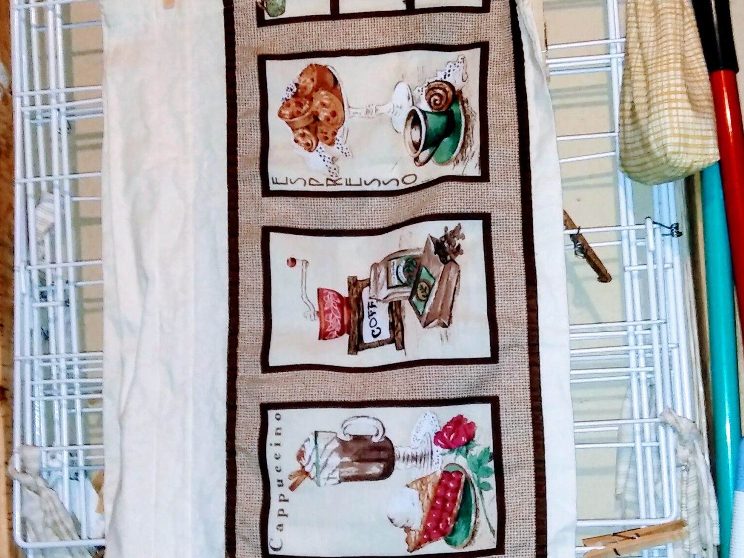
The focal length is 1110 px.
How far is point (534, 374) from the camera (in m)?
0.893
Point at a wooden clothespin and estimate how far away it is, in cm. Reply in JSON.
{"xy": [633, 541], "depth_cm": 89.3}
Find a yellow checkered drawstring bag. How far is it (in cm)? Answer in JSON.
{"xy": [662, 61], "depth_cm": 84.8}
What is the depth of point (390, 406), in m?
0.899
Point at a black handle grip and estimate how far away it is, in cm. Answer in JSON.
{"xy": [712, 12], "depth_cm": 87.4}
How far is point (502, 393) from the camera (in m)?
0.891
